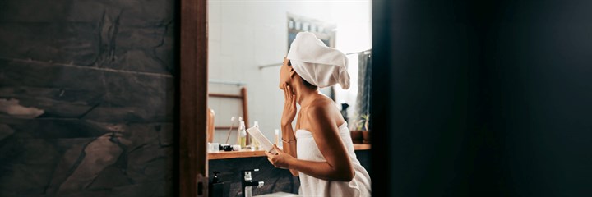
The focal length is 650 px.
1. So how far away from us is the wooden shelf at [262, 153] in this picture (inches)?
147.2 inches
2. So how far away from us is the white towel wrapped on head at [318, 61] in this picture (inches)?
125.9 inches
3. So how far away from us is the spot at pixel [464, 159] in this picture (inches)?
59.8 inches
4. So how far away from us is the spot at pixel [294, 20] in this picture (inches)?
193.2 inches
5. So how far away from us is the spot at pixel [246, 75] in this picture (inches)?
181.8 inches
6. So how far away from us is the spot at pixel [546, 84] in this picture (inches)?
58.3 inches
